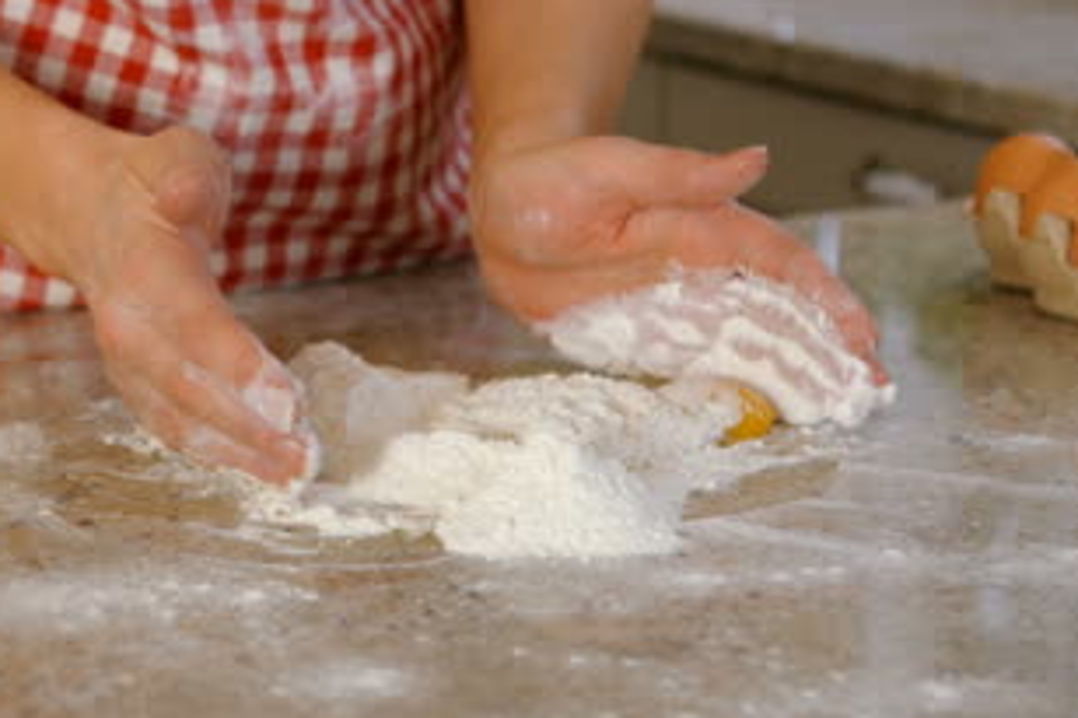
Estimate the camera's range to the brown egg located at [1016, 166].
Somewhere near 1.73 metres.

